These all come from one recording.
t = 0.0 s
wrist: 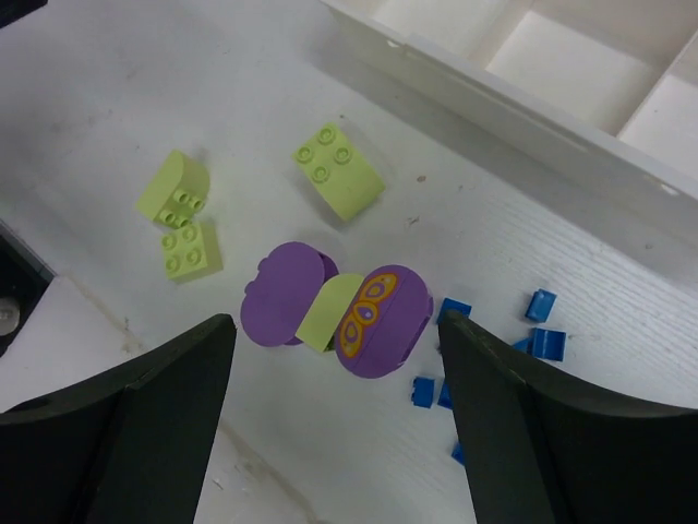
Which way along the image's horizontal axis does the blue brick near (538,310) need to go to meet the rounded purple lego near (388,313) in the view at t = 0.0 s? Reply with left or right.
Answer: Left.
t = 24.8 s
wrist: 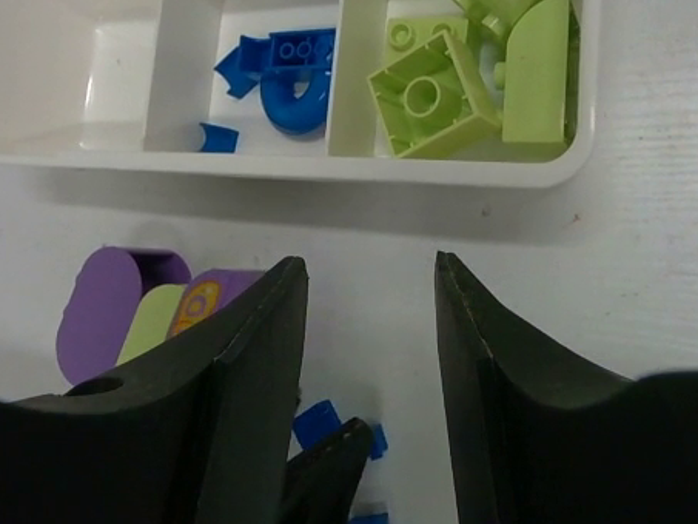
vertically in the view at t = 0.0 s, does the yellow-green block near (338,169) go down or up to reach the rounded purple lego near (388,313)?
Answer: Down.
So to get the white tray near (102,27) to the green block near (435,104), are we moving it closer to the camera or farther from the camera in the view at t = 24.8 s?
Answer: Closer.
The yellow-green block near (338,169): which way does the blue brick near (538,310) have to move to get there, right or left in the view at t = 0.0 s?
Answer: Left.
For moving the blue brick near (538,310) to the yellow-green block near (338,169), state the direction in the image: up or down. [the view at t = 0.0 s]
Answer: Up.
